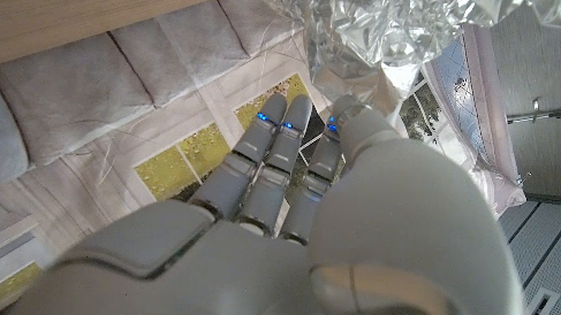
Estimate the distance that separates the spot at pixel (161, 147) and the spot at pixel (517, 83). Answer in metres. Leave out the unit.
2.037
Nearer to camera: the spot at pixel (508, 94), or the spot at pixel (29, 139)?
spot at pixel (29, 139)
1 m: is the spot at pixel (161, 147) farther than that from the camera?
nope
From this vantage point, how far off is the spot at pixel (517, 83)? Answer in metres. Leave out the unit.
1.504
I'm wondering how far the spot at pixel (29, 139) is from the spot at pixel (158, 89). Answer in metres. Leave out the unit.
0.187
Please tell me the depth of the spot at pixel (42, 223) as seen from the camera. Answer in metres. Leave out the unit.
0.430
